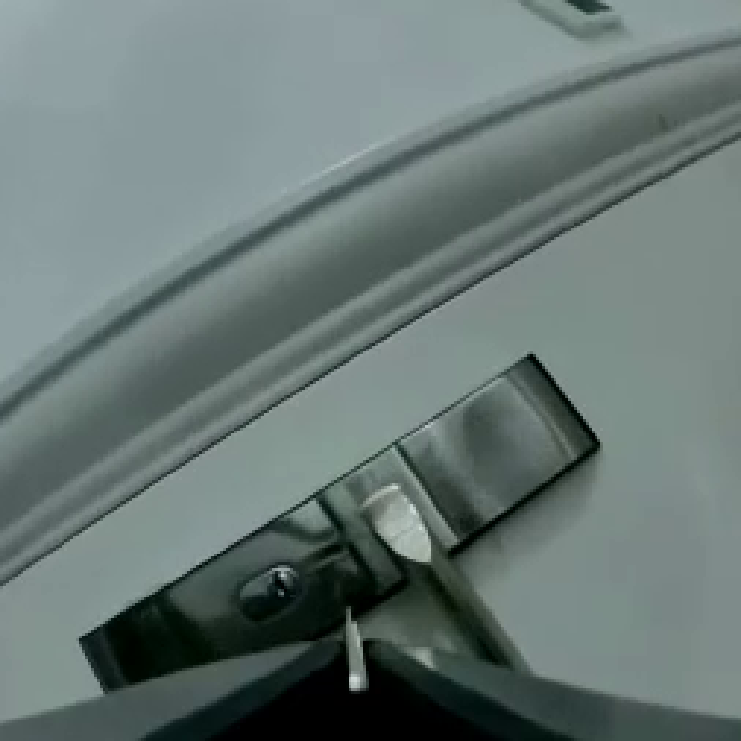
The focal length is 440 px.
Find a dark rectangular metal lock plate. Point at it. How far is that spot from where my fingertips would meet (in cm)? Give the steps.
Where the fingertips would meet: pixel (371, 637), depth ≈ 11.0 cm
Dark rectangular metal lock plate: pixel (487, 455), depth ≈ 23.8 cm
Ahead = object depth - fingertip depth = 23.8 - 11.0 = 12.8 cm
Right of the fingertips ≈ 7.4 cm
Down from the fingertips ≈ -4.2 cm
Total distance = sqrt(ahead^2 + right^2 + down^2) = sqrt(12.8^2 + 7.4^2 + (-4.2)^2) = 15.4 cm
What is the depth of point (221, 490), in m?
0.26
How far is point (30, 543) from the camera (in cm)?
26.1
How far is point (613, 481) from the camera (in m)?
0.24
